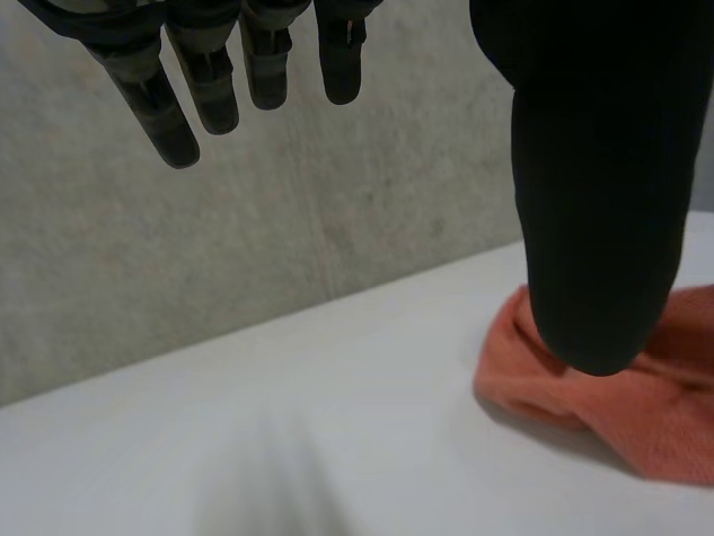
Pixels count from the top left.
Prompt: i need the depth for pixel <262, 148>
Answer in millimeters.
Response: 661

Prompt: i need the depth for pixel <237, 500>
Answer in millimeters.
Response: 345

Prompt: i need the depth for pixel <699, 214>
Answer in millimeters.
Response: 771

Prompt: i need the depth for pixel <6, 219>
Answer in millimeters.
Response: 574

Prompt: i need the depth for pixel <200, 324>
Answer in millimeters.
Response: 682

Prompt: i need the depth for pixel <192, 233>
Answer in millimeters.
Response: 652

Prompt: Estimate, in the real 3D scene, the distance from pixel <192, 233> to pixel <358, 245>. Answer in millimeters.
Response: 261

Prompt: What distance is pixel <358, 245> from the camera at, in millimeters?
Response: 741

